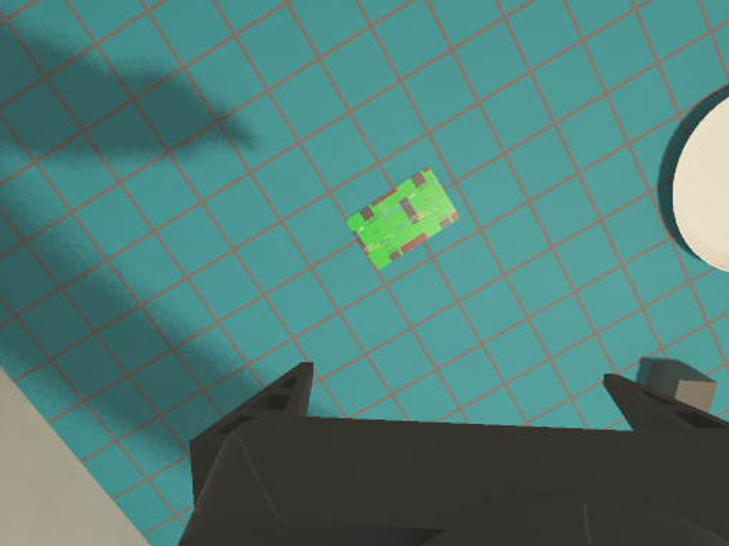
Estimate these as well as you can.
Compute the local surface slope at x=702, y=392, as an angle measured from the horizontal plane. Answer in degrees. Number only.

0

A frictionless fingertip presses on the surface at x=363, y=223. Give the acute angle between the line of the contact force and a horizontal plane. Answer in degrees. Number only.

90

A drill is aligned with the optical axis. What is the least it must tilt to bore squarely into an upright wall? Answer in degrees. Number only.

73

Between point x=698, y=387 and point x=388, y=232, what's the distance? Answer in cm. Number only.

31

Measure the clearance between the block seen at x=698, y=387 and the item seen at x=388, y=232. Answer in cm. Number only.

24

